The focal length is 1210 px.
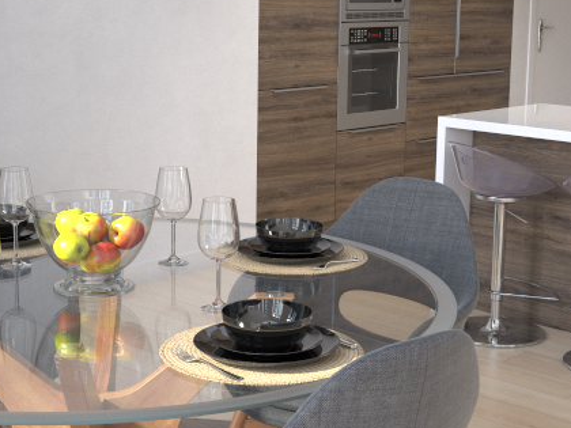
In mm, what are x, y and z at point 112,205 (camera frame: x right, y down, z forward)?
(-378, -18, 2627)

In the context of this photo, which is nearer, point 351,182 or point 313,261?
point 313,261

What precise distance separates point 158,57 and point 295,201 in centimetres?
121

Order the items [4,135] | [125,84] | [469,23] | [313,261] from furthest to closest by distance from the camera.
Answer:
1. [469,23]
2. [125,84]
3. [4,135]
4. [313,261]

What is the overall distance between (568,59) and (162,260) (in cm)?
578

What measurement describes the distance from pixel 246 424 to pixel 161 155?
2588mm

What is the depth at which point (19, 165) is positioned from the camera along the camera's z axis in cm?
495

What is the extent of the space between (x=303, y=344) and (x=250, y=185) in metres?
3.87

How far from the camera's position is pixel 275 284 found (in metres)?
2.59

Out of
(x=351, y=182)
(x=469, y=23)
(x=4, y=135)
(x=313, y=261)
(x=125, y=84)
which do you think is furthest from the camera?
(x=469, y=23)

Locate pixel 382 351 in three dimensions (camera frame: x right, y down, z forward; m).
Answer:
(0.14, 0.20, 1.78)

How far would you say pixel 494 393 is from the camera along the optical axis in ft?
13.8

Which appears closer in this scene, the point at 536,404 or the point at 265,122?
the point at 536,404

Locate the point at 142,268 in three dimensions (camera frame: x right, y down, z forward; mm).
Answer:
(-321, 121, 2705)

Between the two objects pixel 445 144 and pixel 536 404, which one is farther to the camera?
pixel 445 144

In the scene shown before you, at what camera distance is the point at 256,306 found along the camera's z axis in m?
2.19

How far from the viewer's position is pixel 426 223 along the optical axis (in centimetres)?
316

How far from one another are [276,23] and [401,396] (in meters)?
4.29

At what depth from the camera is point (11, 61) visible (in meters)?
4.85

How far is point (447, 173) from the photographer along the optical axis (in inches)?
198

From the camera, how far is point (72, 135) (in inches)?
202

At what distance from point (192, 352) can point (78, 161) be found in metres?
3.17

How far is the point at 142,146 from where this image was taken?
542 cm
